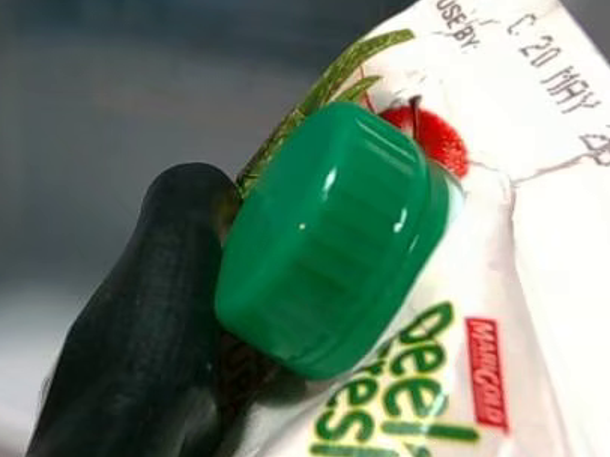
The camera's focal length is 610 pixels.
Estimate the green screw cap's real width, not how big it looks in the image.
0.9 inches
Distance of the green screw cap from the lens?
2.4 inches
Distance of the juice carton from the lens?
2.4 inches
